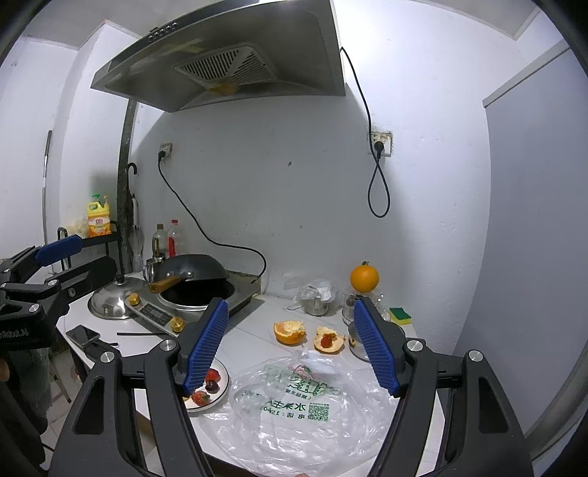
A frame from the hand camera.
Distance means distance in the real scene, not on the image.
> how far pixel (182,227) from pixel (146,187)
36.9cm.
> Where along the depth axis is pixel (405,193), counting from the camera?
73.2cm.
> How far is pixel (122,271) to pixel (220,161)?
86.8cm.
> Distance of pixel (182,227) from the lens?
100.1cm.
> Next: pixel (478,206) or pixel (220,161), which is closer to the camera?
Pixel (478,206).
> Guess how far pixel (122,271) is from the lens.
104.6cm.
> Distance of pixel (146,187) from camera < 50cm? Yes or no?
No.
